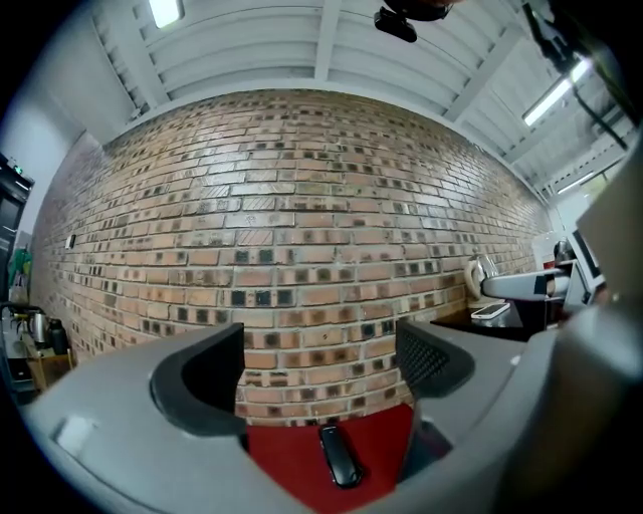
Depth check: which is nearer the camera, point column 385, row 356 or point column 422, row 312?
I'd say point column 385, row 356.
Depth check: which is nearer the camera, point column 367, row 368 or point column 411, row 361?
I'd say point column 411, row 361.
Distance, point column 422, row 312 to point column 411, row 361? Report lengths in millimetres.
Estimated: 451 mm.
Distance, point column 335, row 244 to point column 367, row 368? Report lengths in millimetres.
~348 mm
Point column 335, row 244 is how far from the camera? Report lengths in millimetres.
420 mm from the camera.
